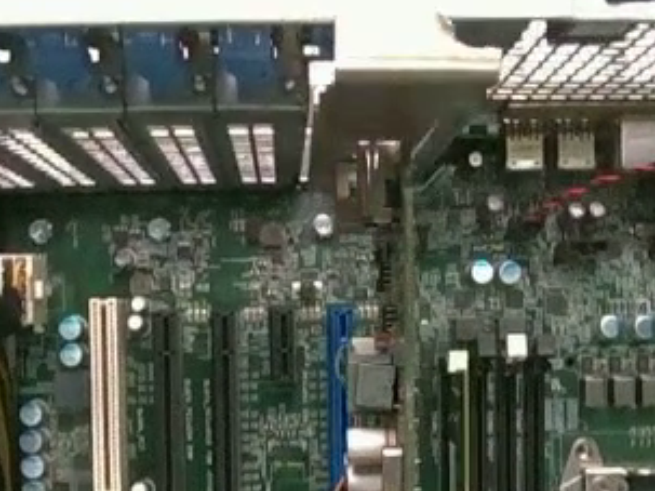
(1) Straight-line distance, the spot at pixel (554, 370) to the spot at pixel (150, 14)? I need it in inches.
Solution: around 8.0 in
(2) Guess how far the spot at pixel (554, 370) is from the lens. I need it in inches.
Solution: around 12.0 in
(3) Camera-to-spot at pixel (150, 14) range? I need it in inches.
Solution: around 6.2 in
(4) From this vantage point, how far off is the spot at pixel (130, 463)? I need it in inches.
Solution: around 11.5 in
(5) From the viewpoint of this shot, is the spot at pixel (137, 5) under 15 in away? True or false?
Solution: true
(6) At what distance from the camera does the spot at pixel (565, 219) appear? I need it in inches.
Solution: around 12.2 in
(7) How far back from the lens is the spot at pixel (197, 308)? I need it in inches.
Solution: around 11.9 in
(8) does the spot at pixel (174, 327) exceed 23 in in distance from the camera
True or false?
Solution: false
